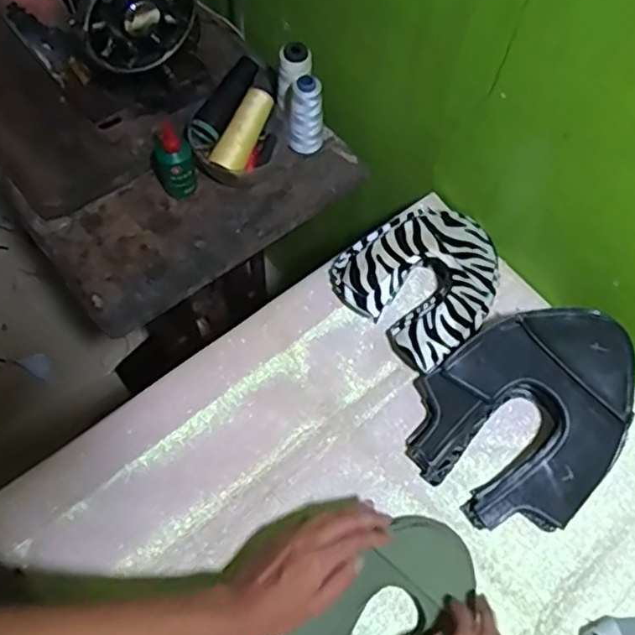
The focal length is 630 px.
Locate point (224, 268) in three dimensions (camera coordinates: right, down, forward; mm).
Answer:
(-112, -63, 786)

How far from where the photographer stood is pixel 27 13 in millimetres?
931

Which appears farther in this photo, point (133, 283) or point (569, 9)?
point (133, 283)

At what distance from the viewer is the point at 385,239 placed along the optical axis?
0.713m

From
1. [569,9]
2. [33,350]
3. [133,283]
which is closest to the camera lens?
[569,9]

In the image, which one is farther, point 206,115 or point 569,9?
point 206,115

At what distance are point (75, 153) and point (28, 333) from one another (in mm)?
809

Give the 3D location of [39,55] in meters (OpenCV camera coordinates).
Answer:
(-0.379, -0.361, 0.877)

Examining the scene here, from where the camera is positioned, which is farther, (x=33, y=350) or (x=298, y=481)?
(x=33, y=350)

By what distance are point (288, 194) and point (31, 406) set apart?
3.227 ft

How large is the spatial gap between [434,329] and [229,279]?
760 mm

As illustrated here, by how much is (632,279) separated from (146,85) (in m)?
0.663

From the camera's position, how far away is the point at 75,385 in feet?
4.951

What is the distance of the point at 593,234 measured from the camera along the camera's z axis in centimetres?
62.8

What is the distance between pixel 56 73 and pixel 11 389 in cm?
87.1

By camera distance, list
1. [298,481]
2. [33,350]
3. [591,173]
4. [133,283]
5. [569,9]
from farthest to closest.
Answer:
1. [33,350]
2. [133,283]
3. [298,481]
4. [591,173]
5. [569,9]

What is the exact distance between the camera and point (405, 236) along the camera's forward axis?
707 millimetres

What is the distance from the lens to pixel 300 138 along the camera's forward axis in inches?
32.65

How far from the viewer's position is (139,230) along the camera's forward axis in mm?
793

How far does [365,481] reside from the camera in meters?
0.671

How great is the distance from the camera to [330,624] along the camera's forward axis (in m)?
0.597

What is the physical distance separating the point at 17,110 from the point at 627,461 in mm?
892

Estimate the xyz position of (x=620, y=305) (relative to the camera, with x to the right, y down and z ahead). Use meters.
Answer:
(0.323, -0.013, 0.652)
